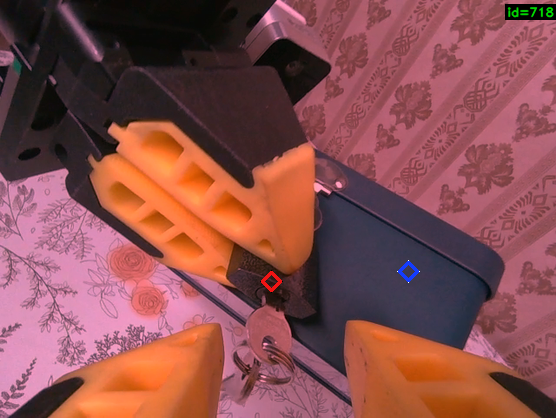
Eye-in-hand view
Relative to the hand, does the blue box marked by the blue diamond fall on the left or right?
right
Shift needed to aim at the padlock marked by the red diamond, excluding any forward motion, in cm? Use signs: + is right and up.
-0.4, 0.9
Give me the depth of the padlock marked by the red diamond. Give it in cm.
10.3
